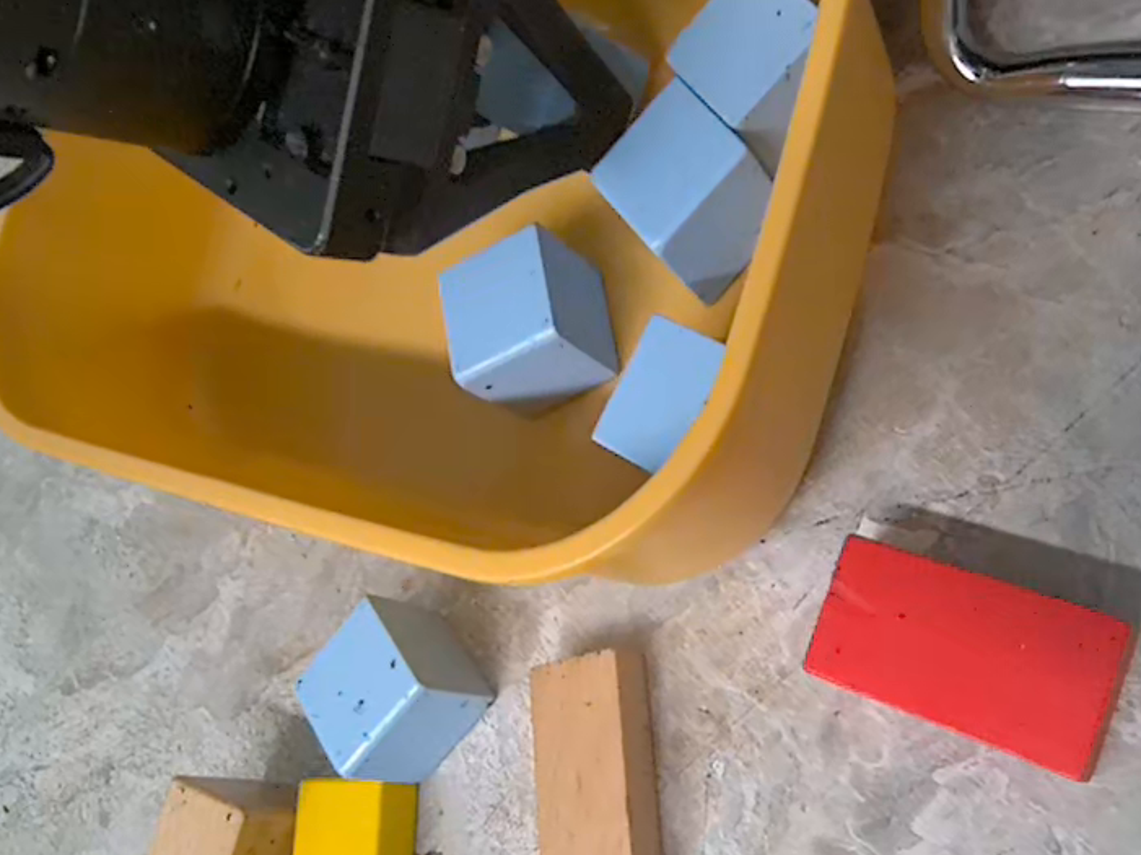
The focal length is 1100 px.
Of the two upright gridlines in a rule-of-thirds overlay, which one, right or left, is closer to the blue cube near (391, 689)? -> left
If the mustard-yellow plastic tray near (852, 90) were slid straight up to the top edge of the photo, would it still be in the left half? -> no
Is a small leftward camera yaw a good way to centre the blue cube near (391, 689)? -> yes
